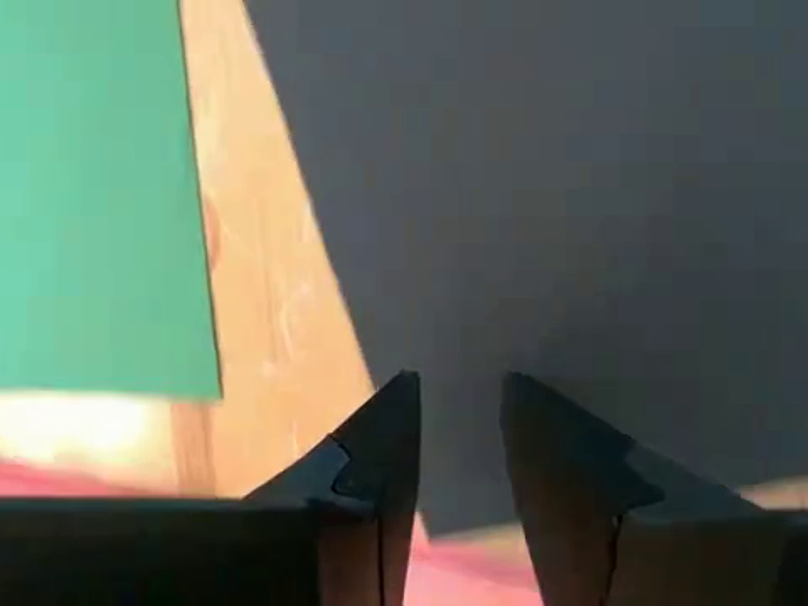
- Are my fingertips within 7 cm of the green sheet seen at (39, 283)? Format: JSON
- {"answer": false}
